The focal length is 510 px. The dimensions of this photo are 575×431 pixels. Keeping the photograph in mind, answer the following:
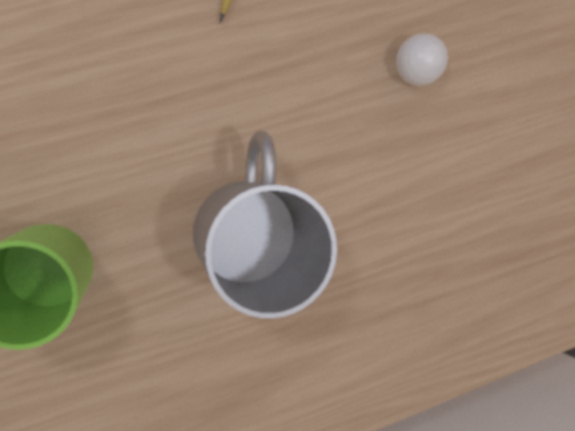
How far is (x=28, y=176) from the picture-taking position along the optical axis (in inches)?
14.56

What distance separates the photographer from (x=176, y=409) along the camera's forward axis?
0.42 m

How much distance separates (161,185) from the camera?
0.40 m

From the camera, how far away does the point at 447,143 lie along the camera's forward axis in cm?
45.8

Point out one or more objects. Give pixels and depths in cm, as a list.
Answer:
- mug [264,240]: 41.8 cm
- ball [421,59]: 40.3 cm

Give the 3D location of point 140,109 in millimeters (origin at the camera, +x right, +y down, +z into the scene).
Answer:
(-112, -80, 387)

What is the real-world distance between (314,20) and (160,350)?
29.4 cm

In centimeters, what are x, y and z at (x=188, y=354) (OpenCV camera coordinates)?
(-8.2, 11.4, 41.4)

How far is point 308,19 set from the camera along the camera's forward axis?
0.41m

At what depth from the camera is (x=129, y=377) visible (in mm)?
403

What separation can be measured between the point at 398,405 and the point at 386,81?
290 millimetres

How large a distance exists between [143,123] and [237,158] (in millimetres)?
78

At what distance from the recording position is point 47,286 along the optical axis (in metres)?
0.38

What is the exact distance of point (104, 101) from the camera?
0.38 m
